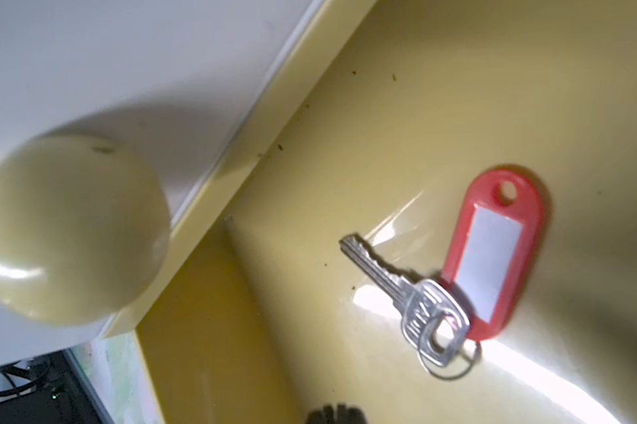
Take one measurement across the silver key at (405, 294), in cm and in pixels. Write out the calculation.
Physical span ≈ 5.1 cm
Endpoints: (346, 236), (460, 349)
Span in the image = √((460 - 346)² + (349 - 236)²) = 161 px
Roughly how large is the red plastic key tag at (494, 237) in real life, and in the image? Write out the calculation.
Physical span ≈ 4.3 cm
Endpoints: (470, 318), (514, 170)
Span in the image = √((514 - 470)² + (318 - 170)²) = 154 px
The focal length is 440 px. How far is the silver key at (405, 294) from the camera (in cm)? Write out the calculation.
Depth = focal length × physical span / span in the image = 440 × 5.1 / 161 = 13.9 cm
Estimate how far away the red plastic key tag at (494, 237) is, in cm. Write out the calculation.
Depth = focal length × physical span / span in the image = 440 × 4.3 / 154 = 12.3 cm
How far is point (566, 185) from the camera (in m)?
0.115
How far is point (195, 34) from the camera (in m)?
0.069
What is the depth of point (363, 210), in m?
0.158
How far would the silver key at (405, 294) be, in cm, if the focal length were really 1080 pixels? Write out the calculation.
Depth = focal length × physical span / span in the image = 1080 × 5.1 / 161 = 34.2 cm
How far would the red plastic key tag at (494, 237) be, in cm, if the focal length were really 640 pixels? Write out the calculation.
Depth = focal length × physical span / span in the image = 640 × 4.3 / 154 = 17.9 cm
